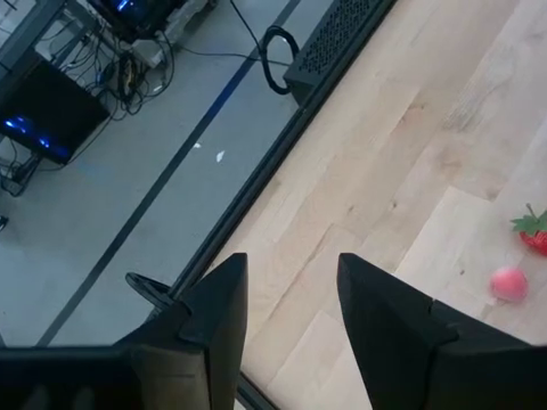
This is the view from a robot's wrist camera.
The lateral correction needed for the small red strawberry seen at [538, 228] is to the right.
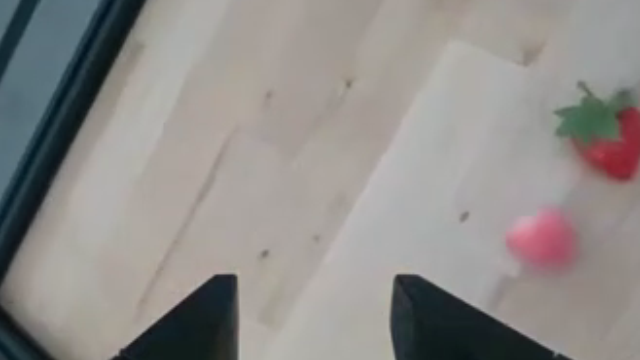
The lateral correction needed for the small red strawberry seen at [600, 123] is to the right.
